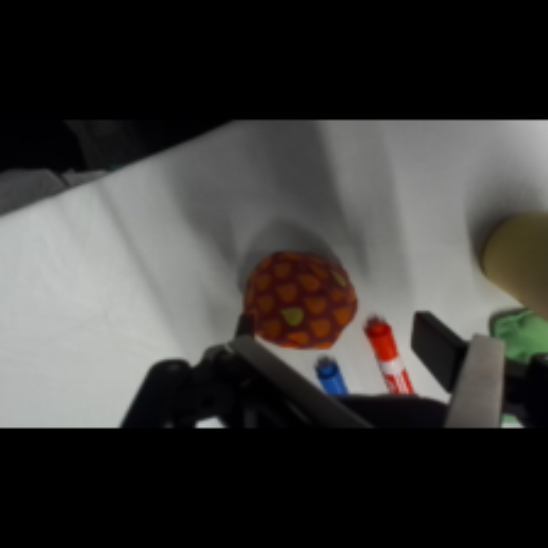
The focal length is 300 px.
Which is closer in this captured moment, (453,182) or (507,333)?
(453,182)

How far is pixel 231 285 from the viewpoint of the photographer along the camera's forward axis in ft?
0.701

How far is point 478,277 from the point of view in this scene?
0.221m

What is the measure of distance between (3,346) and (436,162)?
33.3 centimetres

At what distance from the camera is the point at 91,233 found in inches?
7.78

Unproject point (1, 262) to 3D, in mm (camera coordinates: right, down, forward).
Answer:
(-185, -10, 200)

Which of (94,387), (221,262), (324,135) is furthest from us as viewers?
(94,387)

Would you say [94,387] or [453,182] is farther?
[94,387]

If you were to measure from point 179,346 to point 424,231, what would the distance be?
19.8 cm

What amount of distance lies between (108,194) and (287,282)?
130 mm

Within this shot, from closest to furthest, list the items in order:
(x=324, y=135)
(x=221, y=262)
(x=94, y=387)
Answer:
(x=324, y=135) → (x=221, y=262) → (x=94, y=387)

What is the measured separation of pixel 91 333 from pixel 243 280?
0.393ft

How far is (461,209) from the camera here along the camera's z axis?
0.206 metres

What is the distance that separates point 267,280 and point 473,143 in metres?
0.162

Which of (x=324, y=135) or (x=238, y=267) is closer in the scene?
(x=324, y=135)

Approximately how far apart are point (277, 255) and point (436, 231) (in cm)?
11.8

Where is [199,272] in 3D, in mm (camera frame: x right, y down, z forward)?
(-54, -4, 210)

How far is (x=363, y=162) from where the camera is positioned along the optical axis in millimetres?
194

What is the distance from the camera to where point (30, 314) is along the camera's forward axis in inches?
8.33

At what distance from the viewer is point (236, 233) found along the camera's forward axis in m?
0.203

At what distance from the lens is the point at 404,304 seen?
0.225 metres

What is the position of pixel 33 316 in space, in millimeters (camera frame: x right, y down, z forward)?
(-174, 28, 212)

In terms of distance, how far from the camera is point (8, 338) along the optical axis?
0.216m
